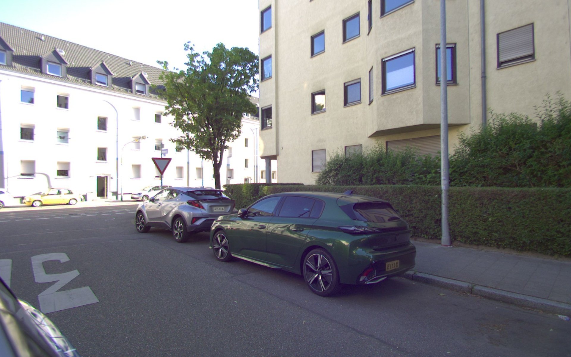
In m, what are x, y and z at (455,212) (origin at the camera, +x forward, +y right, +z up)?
(6.70, 3.95, -0.76)

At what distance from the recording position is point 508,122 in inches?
274

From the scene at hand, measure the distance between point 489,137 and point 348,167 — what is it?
4550 millimetres

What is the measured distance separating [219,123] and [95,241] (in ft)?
38.5

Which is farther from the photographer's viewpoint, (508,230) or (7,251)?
(7,251)

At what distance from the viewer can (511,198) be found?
5.96 m

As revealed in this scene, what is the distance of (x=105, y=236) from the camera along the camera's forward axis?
9.26m

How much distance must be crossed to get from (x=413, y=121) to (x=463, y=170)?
253 centimetres

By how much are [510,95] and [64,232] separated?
47.5 feet

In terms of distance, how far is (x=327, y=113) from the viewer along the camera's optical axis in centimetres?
1348

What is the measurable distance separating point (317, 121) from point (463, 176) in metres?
7.46

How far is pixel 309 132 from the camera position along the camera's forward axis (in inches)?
565

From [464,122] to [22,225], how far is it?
54.9 ft

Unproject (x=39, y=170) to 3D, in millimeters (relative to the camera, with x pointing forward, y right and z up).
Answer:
(25891, -21025, 597)

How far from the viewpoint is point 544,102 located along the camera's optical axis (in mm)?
7935

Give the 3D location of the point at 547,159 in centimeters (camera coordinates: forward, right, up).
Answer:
(666, 598, 38)

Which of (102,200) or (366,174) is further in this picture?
(102,200)

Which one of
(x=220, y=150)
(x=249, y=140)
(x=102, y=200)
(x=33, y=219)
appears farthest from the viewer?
(x=249, y=140)

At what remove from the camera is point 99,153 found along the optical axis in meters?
33.6

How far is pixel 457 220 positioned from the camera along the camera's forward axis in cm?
664

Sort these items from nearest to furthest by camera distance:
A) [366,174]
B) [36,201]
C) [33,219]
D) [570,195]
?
[570,195]
[366,174]
[33,219]
[36,201]

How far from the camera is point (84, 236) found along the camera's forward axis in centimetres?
921

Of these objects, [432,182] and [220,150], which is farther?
[220,150]
